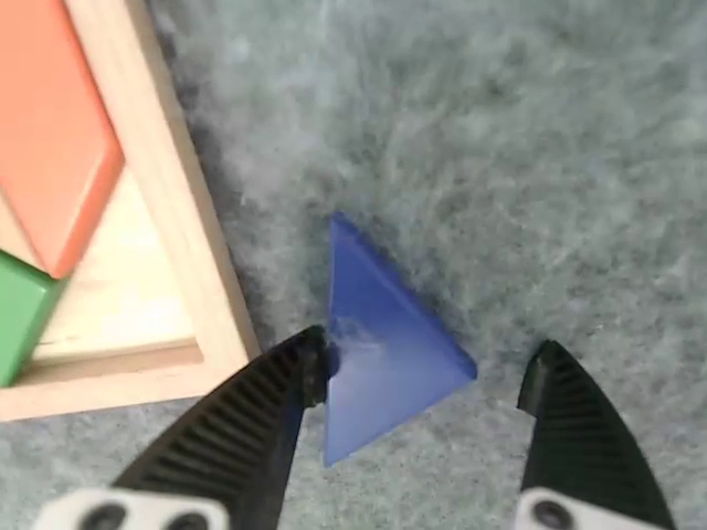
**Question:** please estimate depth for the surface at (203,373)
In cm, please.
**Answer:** 12.6 cm

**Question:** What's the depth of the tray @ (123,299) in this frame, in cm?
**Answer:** 12.6 cm

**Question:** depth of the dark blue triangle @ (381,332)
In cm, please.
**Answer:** 11.8 cm

